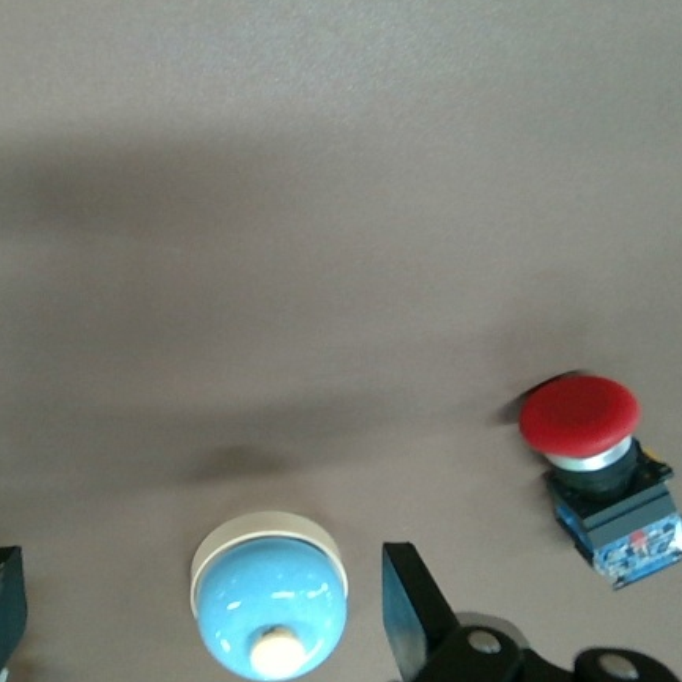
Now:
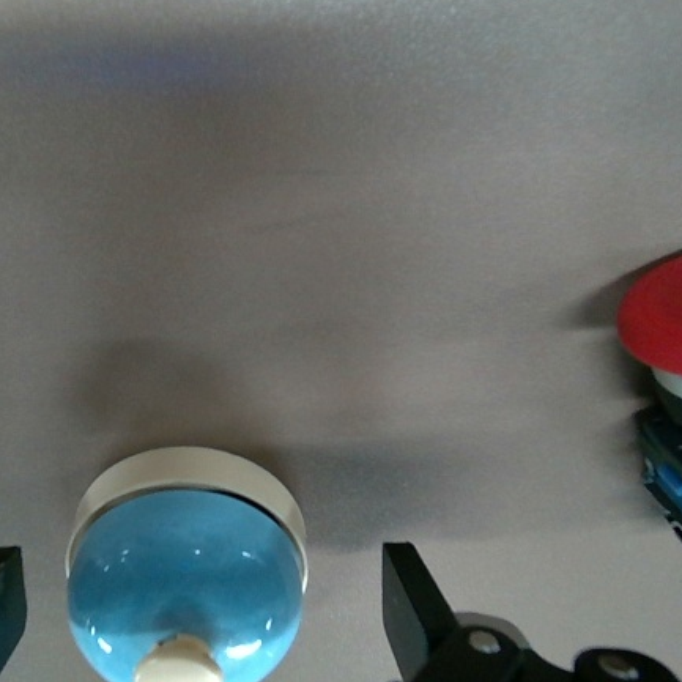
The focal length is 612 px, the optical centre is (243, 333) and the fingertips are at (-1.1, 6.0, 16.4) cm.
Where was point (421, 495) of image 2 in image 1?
[416, 534]
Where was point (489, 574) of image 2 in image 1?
[465, 586]
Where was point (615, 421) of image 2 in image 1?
[531, 479]
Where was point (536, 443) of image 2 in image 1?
[484, 496]
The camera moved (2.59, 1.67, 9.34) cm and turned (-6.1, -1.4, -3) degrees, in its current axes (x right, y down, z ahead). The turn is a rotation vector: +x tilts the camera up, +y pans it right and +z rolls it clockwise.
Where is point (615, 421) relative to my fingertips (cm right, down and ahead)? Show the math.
Match in image 1: (531, 479)
Lens distortion: small
Corrected for the turn = (531, 479) rotated by (6.1, 1.4, 3) degrees = (537, 428)
Shift in x = 537 - 615 = -78 px
Pixels from centre = 537 - 243 = 294 px
Depth = (focal length * move right - pixels from centre * move ahead) / shift = (612 * 2.59 - 294 * 9.34) / (-78) = (1585.08 - 2745.96) / (-78) = -1160.88 / (-78) = 14.9 cm
Right of the camera ~ 9.2 cm
Down from the camera ~ 2.2 cm
From the fingertips = (right, down, depth) - fingertips = (9.2, 2.2, 14.9) - (-1.1, 6.0, 16.4) = (10.3, -3.8, -1.5) cm
Between the fingers? no
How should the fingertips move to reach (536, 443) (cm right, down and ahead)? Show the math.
Match in image 1: (484, 496)
Lens distortion: small
Corrected for the turn = (484, 496) rotated by (6.1, 1.4, 3) degrees = (488, 442)
Shift in x = 488 - 536 = -48 px
Pixels from centre = 488 - 243 = 245 px
Depth = (focal length * move right - pixels from centre * move ahead) / shift = (612 * 2.59 - 245 * 9.34) / (-48) = (1585.08 - 2288.3) / (-48) = -703.22 / (-48) = 14.7 cm
Right of the camera = (x - centre x) * depth / focal length = (536 - 243) * 14.7 / 612 = 7.0 cm
Down from the camera = (y - centre y) * depth / focal length = (443 - 333) * 14.7 / 612 = 2.6 cm
From the fingertips = (right, down, depth) - fingertips = (7.0, 2.6, 14.7) - (-1.1, 6.0, 16.4) = (8.1, -3.4, -1.7) cm
Between the fingers? no
